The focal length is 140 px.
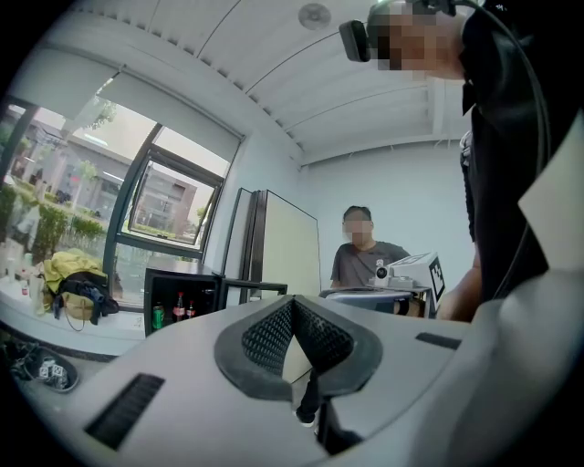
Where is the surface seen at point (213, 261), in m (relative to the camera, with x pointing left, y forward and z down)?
(0.724, 1.134, 0.267)

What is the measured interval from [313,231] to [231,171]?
1.230 m

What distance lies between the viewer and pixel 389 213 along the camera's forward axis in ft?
4.407

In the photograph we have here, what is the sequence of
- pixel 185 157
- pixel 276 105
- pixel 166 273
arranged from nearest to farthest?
pixel 166 273
pixel 185 157
pixel 276 105

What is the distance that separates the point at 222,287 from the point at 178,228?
114.6 centimetres

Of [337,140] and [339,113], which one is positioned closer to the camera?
[339,113]

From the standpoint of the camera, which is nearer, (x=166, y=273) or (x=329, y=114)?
(x=166, y=273)

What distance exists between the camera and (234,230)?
121.7cm

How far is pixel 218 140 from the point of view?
1318 mm

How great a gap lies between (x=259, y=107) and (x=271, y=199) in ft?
4.332

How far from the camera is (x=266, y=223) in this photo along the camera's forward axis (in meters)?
1.135

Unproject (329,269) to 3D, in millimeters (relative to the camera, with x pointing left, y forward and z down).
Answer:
(-443, 1590, 452)

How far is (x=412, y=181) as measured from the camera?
1.231 m

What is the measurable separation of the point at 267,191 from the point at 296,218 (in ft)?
1.415

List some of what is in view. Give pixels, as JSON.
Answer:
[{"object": "green can", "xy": [158, 316]}, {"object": "small black fridge", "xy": [182, 305]}]

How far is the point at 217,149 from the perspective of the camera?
132.6 centimetres

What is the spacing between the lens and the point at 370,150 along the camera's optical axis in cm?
162.2

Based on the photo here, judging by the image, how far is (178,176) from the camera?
3.851 feet
